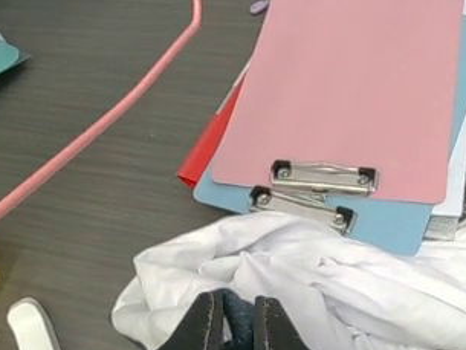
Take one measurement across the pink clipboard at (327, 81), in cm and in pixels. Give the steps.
Actual span ≈ 21.6 cm
Opposite edges: (248, 74), (454, 94)
Apparent span = sqrt((454 - 248)^2 + (94 - 74)^2) = 207 px
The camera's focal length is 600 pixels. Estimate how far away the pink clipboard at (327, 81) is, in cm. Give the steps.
Depth = focal length * actual span / apparent span = 600 * 21.6 / 207 = 62.6 cm
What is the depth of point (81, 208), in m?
0.628
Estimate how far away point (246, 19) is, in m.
0.741
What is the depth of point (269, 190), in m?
0.556
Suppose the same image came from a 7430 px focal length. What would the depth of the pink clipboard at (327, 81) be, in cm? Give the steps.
Depth = focal length * actual span / apparent span = 7430 * 21.6 / 207 = 775.3 cm
